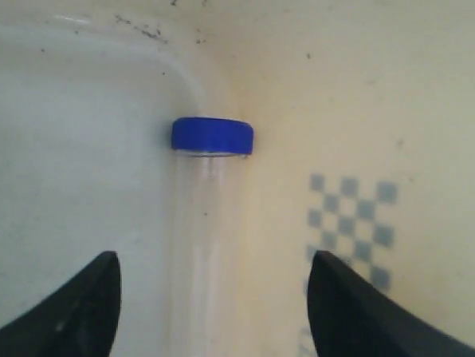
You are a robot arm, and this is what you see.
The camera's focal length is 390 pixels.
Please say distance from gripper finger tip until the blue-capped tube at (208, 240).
70 millimetres
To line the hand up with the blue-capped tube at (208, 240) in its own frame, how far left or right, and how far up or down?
left: 4 millimetres, down: 24 millimetres
